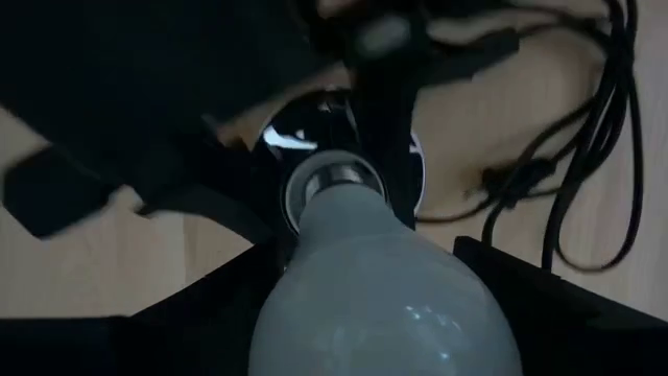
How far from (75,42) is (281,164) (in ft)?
0.257

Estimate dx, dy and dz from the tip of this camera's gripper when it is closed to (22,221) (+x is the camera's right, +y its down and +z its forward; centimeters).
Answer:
(-11.3, -0.8, 0.0)

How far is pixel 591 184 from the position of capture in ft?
0.672

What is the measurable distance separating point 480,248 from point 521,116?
138 mm

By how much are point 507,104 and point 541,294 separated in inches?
6.26

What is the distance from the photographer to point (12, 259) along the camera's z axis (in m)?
0.207

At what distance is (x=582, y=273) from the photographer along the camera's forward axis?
0.213 m

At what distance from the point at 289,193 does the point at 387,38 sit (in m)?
0.068

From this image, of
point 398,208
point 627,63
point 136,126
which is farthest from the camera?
point 627,63

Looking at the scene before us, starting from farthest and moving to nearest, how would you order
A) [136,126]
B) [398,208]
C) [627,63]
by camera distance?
[627,63]
[398,208]
[136,126]

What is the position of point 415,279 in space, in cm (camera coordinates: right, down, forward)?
(1.5, 1.7, 6.4)

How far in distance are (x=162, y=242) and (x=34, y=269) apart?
0.083 metres

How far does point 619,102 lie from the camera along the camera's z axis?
19.6 centimetres

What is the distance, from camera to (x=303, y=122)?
0.139m

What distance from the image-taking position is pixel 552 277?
76 millimetres

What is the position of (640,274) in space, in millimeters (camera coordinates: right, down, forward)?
(194, 54, 214)

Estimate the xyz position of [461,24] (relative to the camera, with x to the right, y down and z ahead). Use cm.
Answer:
(7.1, -9.3, 19.0)

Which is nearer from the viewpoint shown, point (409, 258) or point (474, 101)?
point (409, 258)

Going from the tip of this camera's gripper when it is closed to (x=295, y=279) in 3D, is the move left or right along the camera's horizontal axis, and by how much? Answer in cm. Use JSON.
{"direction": "left", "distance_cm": 1.9}

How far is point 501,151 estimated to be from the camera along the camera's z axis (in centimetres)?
20.1

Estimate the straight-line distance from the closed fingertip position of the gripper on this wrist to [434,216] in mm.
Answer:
110

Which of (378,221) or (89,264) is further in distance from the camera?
(89,264)

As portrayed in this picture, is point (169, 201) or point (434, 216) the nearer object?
point (169, 201)

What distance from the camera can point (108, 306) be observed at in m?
0.212

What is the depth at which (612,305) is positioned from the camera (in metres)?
0.063

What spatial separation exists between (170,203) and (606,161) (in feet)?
0.782

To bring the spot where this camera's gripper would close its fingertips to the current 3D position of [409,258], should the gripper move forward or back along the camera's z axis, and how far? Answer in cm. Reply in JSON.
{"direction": "back", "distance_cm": 4.1}
